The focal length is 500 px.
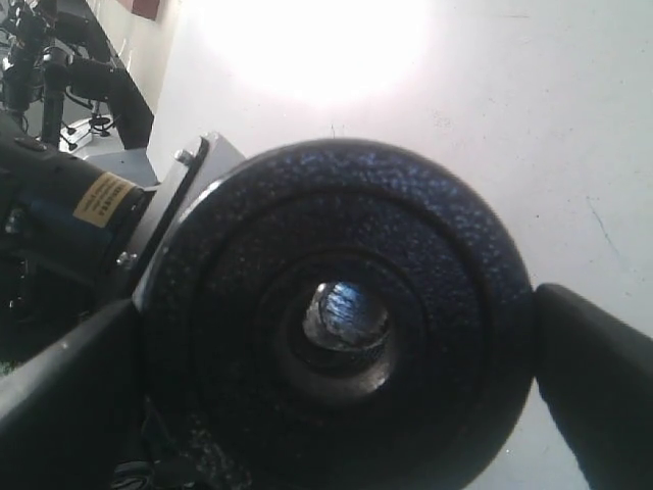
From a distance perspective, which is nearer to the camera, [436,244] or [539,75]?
[436,244]

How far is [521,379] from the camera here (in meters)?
0.10

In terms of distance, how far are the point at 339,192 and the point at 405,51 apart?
0.38 m

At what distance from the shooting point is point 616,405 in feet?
0.26

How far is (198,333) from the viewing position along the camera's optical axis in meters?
0.10

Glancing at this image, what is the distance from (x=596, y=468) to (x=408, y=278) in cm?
4.5

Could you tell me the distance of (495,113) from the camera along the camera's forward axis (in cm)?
35.0

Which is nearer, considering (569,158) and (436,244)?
(436,244)

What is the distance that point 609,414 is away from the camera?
0.08m

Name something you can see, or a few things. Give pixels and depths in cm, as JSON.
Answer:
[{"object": "black plate", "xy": [430, 234], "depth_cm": 9.8}]

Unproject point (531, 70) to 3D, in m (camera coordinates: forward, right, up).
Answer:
(0.333, 0.135, 0.100)

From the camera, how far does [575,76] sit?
0.31 metres

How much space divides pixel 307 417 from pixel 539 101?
28.9 cm

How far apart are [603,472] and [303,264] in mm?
62

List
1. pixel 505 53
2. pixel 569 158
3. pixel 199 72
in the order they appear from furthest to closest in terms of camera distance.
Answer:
pixel 199 72, pixel 505 53, pixel 569 158

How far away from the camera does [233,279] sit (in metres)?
0.10

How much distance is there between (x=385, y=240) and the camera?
0.323 ft

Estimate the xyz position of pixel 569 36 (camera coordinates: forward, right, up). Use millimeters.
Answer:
(315, 152, 116)
